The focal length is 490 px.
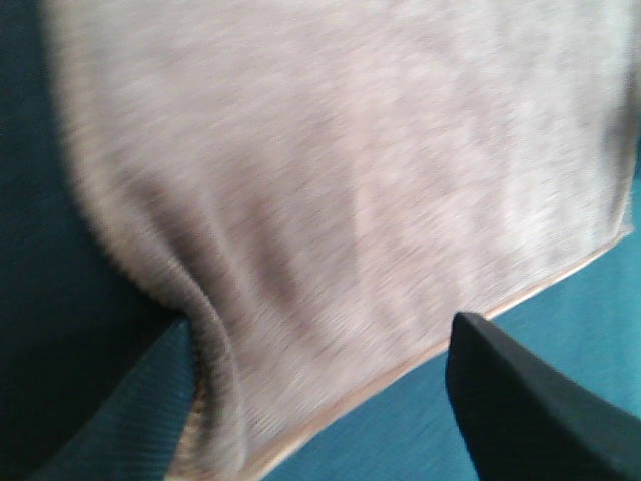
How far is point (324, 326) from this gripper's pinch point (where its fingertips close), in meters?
0.021

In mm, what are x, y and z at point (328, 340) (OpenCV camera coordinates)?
(3, 35, 143)

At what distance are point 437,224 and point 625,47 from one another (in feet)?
0.593

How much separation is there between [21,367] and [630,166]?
0.318 metres

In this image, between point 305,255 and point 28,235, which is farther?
point 305,255

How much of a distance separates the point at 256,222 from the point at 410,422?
103 millimetres

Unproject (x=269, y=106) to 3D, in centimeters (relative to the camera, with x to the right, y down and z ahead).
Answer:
(-1.2, -2.7, 12.0)

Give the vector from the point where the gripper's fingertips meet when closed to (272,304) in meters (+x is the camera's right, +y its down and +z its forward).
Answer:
(-0.012, -0.010, 0.007)

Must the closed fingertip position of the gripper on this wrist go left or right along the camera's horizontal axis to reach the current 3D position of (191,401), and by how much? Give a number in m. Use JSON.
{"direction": "left", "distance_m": 0.031}

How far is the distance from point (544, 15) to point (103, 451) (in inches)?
8.34

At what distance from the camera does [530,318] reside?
232mm

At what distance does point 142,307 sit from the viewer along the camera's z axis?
10.7 cm

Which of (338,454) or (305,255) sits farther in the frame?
(338,454)

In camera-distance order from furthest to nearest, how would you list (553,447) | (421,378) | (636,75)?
(636,75) → (421,378) → (553,447)

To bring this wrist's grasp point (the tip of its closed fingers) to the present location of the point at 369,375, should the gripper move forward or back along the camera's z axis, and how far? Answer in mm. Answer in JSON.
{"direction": "forward", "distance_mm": 37}

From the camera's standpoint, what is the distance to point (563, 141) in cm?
23.0

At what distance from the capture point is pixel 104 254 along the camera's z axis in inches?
3.94

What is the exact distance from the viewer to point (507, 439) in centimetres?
9.0

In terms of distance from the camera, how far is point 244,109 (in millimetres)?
116

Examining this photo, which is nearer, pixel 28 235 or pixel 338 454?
pixel 28 235

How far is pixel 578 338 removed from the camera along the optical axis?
27.5cm

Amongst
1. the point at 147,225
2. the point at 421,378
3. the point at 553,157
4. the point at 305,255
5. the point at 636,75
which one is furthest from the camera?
the point at 636,75

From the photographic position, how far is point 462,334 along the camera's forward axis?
0.361ft

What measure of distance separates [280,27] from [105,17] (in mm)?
41

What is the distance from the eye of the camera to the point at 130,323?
10.6 centimetres

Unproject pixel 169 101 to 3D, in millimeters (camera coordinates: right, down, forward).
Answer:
(-31, -24, 104)

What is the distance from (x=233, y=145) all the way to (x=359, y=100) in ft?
0.138
